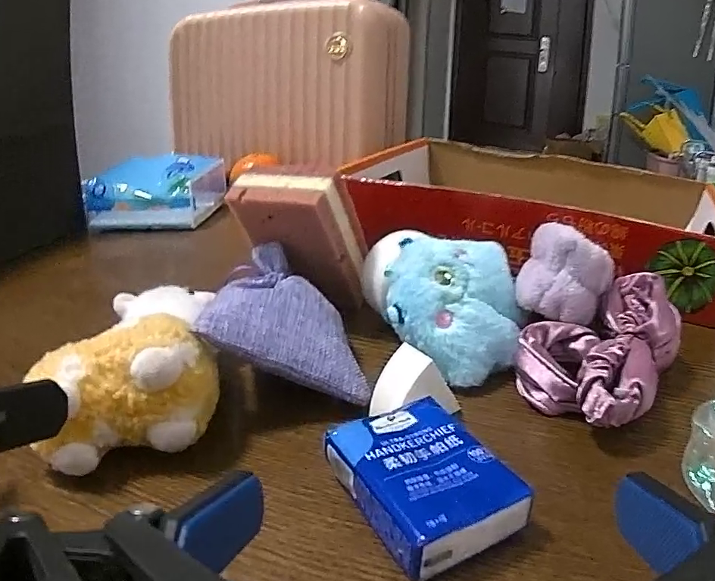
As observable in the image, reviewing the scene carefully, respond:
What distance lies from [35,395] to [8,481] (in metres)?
0.121

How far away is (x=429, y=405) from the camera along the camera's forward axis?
240 millimetres

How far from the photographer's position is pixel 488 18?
432.9 cm

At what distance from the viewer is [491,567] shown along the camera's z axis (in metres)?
0.186

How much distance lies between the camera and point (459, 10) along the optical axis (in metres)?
4.392

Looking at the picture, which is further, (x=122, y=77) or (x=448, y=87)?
(x=448, y=87)

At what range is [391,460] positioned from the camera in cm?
20.6

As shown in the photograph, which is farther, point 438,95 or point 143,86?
point 438,95

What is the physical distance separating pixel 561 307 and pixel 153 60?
349.7cm

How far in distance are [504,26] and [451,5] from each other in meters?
0.489

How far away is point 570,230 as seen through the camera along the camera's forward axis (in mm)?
294

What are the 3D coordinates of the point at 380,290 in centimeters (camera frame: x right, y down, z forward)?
(1.3, 0.0, 33.2)

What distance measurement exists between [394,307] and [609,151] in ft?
9.992

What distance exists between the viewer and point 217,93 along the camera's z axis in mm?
682

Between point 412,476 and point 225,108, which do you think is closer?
point 412,476

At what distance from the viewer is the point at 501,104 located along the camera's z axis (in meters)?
4.585

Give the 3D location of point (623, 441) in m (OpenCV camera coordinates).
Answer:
(0.130, 0.073, 0.248)

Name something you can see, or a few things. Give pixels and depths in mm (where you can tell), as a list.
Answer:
- blue handkerchief pack (431, 482): 194 mm
- open red cardboard box (544, 212)
